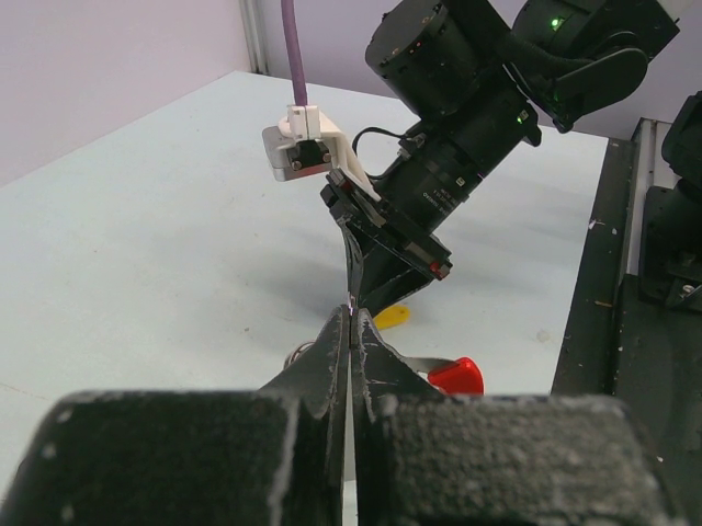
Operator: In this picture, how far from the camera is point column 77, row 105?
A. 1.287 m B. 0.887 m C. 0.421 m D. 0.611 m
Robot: D
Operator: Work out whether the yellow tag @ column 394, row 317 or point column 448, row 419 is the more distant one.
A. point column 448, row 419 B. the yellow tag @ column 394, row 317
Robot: B
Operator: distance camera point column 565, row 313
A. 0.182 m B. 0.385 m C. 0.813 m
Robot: B
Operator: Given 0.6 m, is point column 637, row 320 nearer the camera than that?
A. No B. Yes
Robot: B
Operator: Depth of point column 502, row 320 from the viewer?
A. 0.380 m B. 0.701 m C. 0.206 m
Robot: A
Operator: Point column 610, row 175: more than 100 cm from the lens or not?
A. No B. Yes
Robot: A
